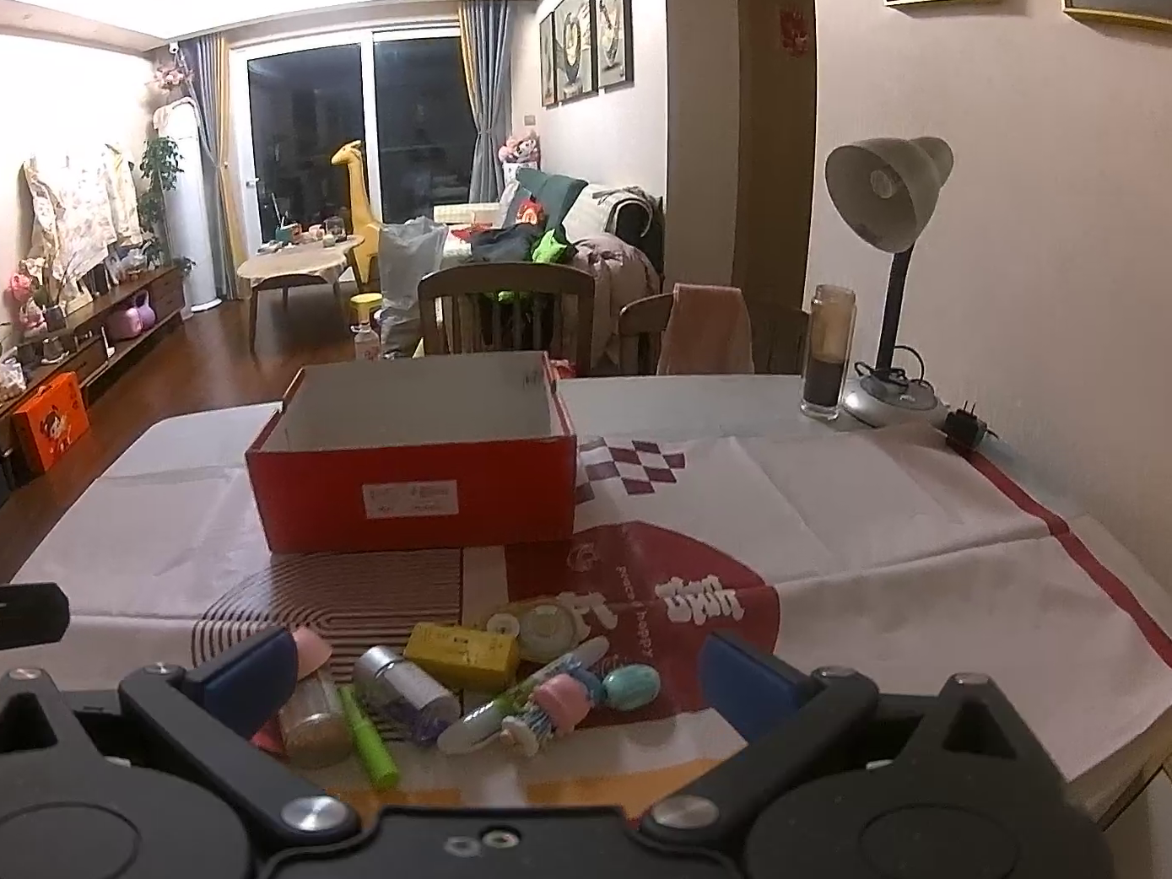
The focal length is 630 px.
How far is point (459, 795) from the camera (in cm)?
34.3
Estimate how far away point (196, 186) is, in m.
4.109
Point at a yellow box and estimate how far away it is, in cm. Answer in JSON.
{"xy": [461, 654], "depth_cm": 40.6}
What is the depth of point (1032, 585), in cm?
44.8
